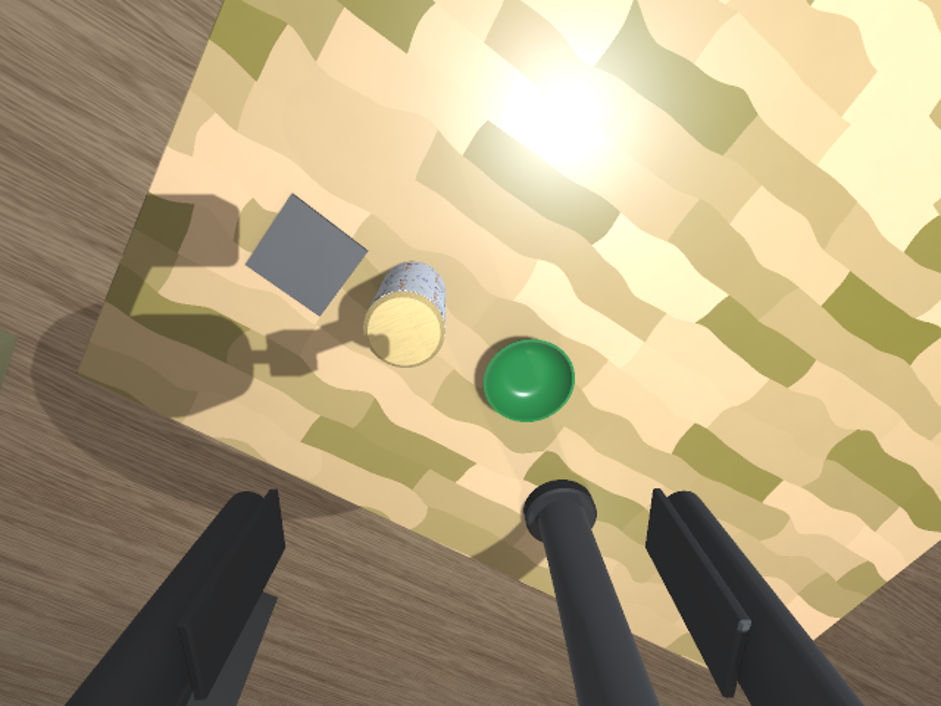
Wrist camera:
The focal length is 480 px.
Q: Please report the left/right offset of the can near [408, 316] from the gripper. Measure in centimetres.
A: 4.6 centimetres left
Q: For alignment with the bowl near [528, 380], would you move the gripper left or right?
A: Right
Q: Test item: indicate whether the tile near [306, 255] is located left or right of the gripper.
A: Left
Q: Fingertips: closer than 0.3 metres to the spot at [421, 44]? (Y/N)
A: N
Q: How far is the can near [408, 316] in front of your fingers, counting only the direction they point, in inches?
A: 10.8 inches
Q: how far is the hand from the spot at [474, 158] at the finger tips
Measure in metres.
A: 0.402 metres
